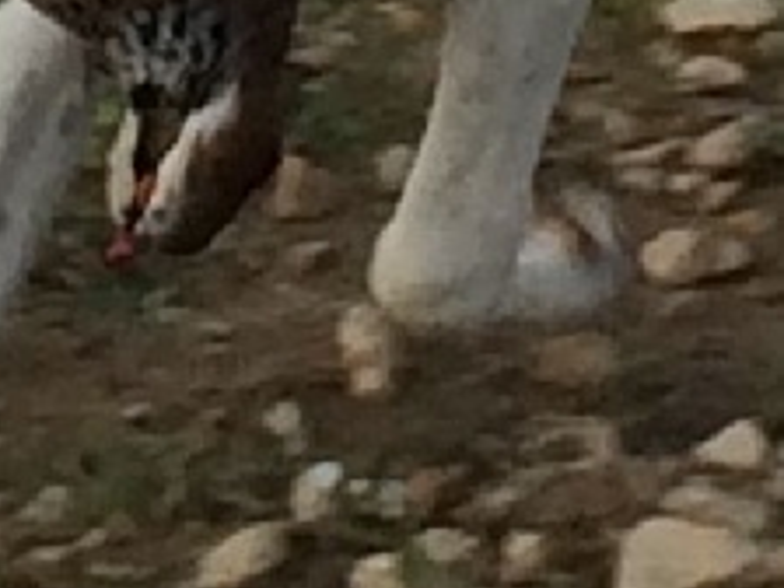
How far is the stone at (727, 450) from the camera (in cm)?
340.3
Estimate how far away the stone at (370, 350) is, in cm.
351.2
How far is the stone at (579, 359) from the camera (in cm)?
354.5
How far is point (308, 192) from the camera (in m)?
3.818
